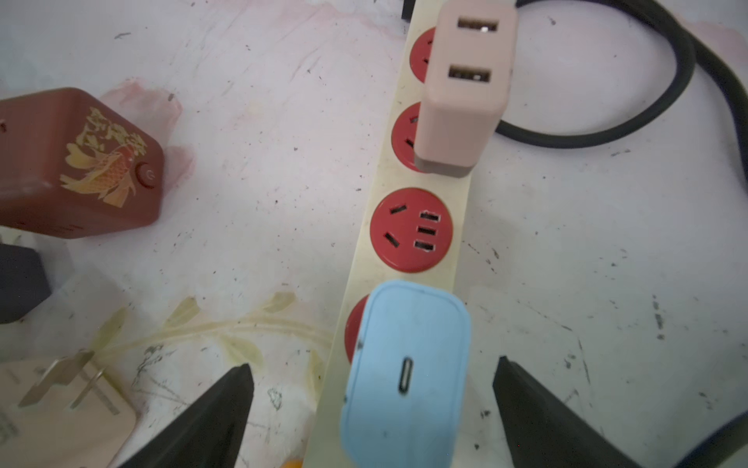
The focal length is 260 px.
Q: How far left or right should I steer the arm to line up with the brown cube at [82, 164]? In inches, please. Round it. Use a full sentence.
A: The side offset from the fingertips to the brown cube at [82, 164] works out to 6 in left.
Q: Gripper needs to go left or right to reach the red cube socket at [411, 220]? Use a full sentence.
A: Aligning the TCP with the red cube socket at [411, 220] requires a shift to the right.
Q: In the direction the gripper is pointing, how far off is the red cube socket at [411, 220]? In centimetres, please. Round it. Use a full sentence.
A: The approach depth from the fingertips to the red cube socket at [411, 220] is about 4 cm.
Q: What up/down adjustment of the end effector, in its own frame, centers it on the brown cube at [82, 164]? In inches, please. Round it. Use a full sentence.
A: The up/down offset of the brown cube at [82, 164] from the tool axis, in the gripper's own frame, is 2 in up.
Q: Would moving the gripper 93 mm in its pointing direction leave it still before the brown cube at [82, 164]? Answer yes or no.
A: No
